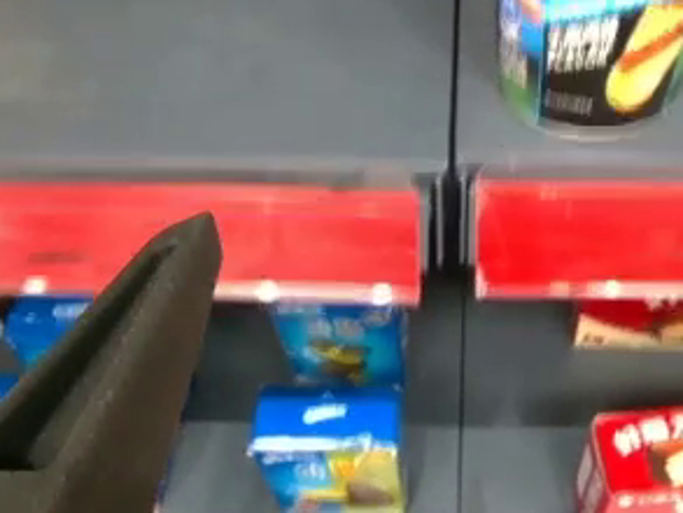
I need to know which is nearer the camera, point column 530, row 488 or point column 136, row 481.
point column 136, row 481
depth check: point column 646, row 232 beyond point column 588, row 388?
no
In the actual world, point column 362, row 336 is how far from point column 588, row 388? Give it in millimetres. Leave out the unit.
200
depth check: point column 544, row 225 vs point column 362, row 336, which is farther
point column 362, row 336
Estimate depth: point column 392, row 430. Give it in millimetres. Leave out the unit.
494
What is the true 3D distance from point column 544, row 225 to point column 646, row 232? Give it in millimetres. Leave out the unit.
34
